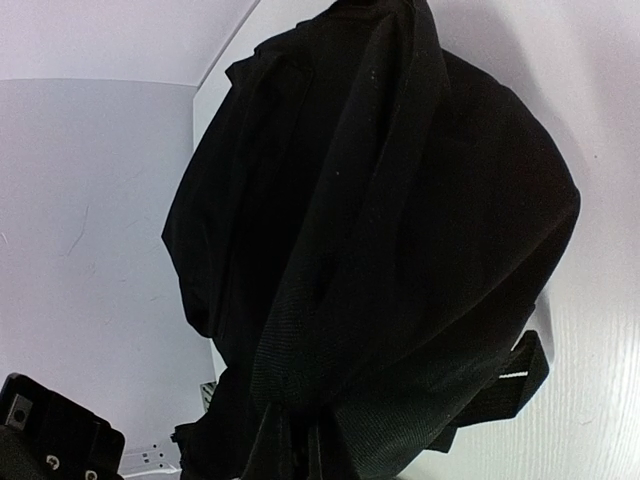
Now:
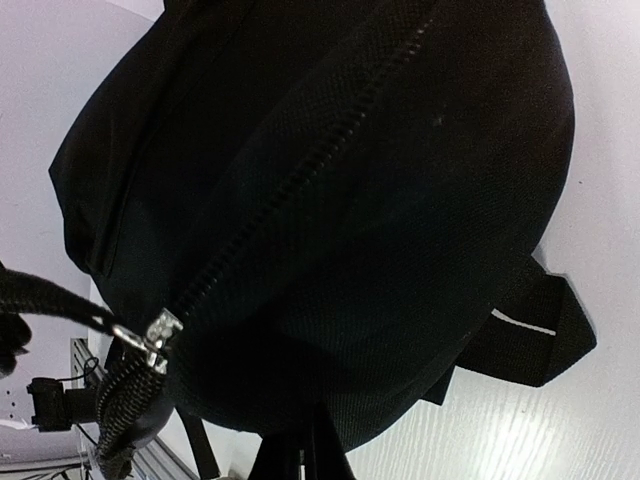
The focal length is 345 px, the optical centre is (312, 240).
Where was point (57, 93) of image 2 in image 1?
[131, 175]
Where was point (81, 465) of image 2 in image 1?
out of view
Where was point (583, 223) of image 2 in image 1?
[605, 190]
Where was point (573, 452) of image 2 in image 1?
out of view
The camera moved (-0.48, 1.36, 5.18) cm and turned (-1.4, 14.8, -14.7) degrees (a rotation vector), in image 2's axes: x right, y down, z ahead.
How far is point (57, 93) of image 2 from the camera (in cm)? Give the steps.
In image 1: (131, 175)
Lens distortion: too large to triangulate
Depth ≈ 52.5 cm
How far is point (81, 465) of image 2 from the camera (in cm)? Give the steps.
In image 1: out of view, so can't triangulate
Depth ≈ 56.8 cm
